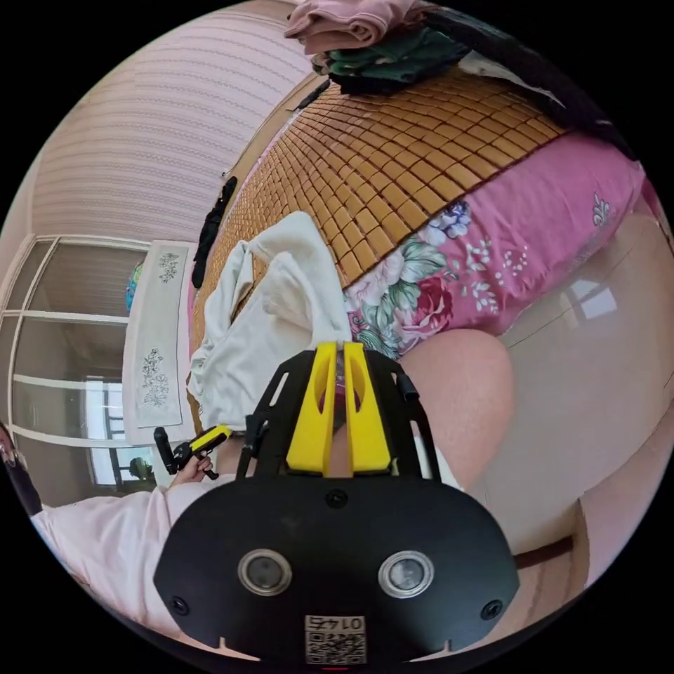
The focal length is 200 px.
[request] From the camera, how far is point (201, 328)?
1) 806 millimeters
2) 375 millimeters
3) 550 millimeters
4) 256 millimeters
[reply] 1) 806 millimeters
[request] From the camera, how far is point (358, 301)?
1) 320 millimeters
2) 201 millimeters
[reply] 2) 201 millimeters
[request] From the camera, how far is point (267, 214)?
1) 799 millimeters
2) 3460 millimeters
3) 1662 millimeters
4) 384 millimeters
[reply] 4) 384 millimeters
[request] From the camera, how far is point (425, 509)?
1) 25 millimeters
2) 39 millimeters
3) 60 millimeters
4) 93 millimeters
[reply] 2) 39 millimeters
[request] From the camera, how far is point (471, 326)?
1) 40 millimeters
2) 158 millimeters
3) 80 millimeters
[reply] 2) 158 millimeters
